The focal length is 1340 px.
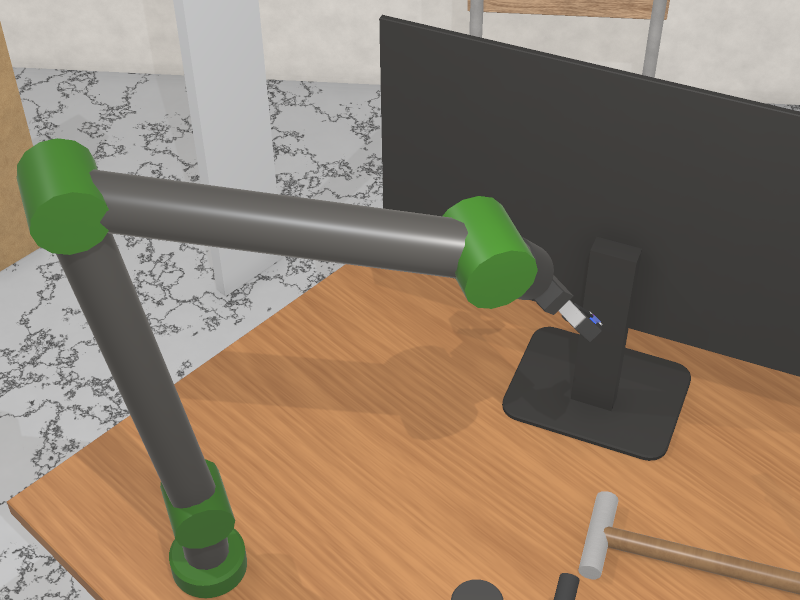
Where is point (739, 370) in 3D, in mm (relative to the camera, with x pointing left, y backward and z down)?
(-455, -1800, 94)

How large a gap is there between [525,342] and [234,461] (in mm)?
430

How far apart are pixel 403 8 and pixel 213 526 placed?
235.3 cm

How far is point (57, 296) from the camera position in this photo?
321.0 centimetres

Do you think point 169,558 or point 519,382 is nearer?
point 169,558

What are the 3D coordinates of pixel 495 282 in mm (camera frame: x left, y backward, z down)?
(-82, -1156, -15)

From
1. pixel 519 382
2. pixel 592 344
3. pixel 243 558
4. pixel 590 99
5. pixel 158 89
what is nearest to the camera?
pixel 590 99

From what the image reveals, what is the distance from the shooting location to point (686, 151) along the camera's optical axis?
1443 millimetres

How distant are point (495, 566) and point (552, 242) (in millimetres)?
391

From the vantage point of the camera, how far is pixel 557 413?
1738 millimetres

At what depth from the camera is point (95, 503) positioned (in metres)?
1.66

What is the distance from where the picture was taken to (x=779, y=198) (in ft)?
4.72

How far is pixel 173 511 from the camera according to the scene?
1.47 meters

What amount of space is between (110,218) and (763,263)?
2.476ft

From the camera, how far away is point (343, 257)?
1153 millimetres

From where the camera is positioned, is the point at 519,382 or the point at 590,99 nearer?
the point at 590,99

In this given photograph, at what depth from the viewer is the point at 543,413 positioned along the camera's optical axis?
1739 millimetres

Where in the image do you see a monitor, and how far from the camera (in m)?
(610, 214), 1.546 m
